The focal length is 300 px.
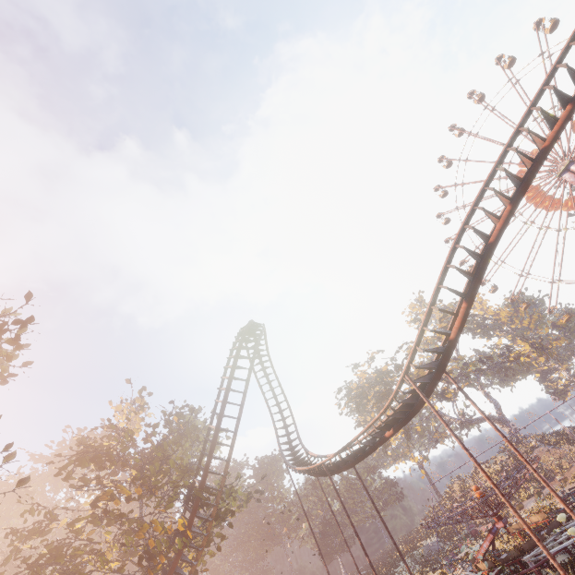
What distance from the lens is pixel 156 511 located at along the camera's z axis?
62603mm

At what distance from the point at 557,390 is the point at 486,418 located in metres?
73.8

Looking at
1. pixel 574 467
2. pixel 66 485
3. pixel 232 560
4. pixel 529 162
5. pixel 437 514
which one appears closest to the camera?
pixel 529 162

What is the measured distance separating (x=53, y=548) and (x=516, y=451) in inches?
1061

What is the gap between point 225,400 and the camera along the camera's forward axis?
2128 cm

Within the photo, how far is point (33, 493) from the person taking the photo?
135 feet

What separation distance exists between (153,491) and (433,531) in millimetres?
44857

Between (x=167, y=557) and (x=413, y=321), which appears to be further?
(x=413, y=321)

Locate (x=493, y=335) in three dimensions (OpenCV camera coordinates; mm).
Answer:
(49803, 11709, 71900)

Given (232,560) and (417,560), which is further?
(232,560)

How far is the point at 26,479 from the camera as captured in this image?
10168 mm

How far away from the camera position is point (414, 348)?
13.3 metres

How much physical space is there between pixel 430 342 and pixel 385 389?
13335 millimetres

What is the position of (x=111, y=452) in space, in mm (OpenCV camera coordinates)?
(-12955, 12178, 21509)

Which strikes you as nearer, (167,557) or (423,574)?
(167,557)

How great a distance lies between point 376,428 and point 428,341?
4263cm

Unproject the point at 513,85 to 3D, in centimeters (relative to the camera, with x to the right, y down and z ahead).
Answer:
(3492, -3114, 4616)

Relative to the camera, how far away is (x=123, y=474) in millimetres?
68517

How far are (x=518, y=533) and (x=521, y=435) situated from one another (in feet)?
108

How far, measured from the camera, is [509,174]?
1264cm

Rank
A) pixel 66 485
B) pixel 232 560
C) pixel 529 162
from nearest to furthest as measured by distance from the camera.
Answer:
pixel 529 162, pixel 66 485, pixel 232 560

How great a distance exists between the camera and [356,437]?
705 inches

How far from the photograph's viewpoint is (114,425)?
21.4 meters
